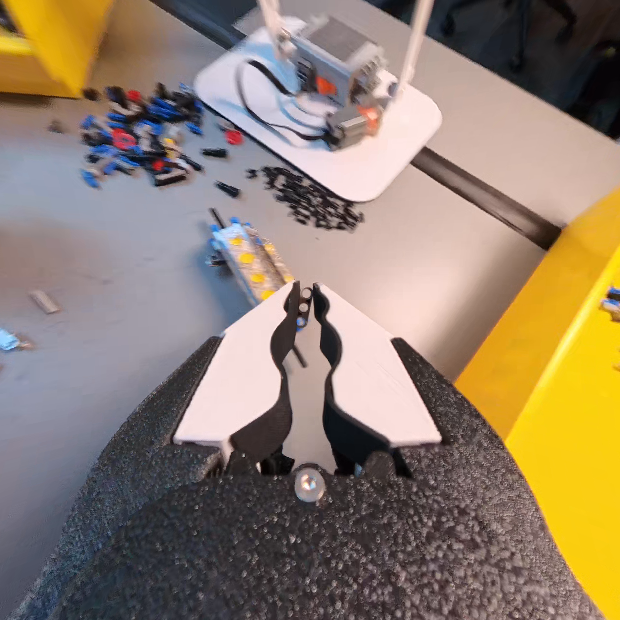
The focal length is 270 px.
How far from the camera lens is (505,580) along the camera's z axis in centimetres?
4.0

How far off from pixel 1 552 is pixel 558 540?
0.36m

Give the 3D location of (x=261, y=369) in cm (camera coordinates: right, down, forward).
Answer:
(-1.5, 1.9, 8.3)

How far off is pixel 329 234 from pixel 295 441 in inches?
6.86

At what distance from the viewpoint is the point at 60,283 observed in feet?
0.71

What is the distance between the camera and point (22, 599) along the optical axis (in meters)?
0.16

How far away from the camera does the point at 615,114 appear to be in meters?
1.24

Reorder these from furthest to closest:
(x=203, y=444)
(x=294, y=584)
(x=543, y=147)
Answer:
(x=543, y=147) → (x=203, y=444) → (x=294, y=584)

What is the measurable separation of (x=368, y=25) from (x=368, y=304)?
0.35 m

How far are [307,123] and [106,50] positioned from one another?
23.7 centimetres

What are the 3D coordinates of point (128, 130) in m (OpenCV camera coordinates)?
(-0.174, -0.172, 0.258)

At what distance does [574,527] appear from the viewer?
18.4 centimetres

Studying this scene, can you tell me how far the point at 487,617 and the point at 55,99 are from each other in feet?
1.45

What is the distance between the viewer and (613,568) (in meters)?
0.18

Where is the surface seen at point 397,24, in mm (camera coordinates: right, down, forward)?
(107, -348, 332)

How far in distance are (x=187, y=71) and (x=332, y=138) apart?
0.18 metres

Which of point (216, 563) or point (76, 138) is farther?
point (76, 138)

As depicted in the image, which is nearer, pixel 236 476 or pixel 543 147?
pixel 236 476

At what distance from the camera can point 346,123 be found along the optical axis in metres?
0.24

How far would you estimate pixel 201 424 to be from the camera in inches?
2.62

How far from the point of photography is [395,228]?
9.89 inches

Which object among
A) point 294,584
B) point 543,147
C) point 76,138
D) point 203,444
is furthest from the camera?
point 543,147

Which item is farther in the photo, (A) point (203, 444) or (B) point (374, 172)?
(B) point (374, 172)
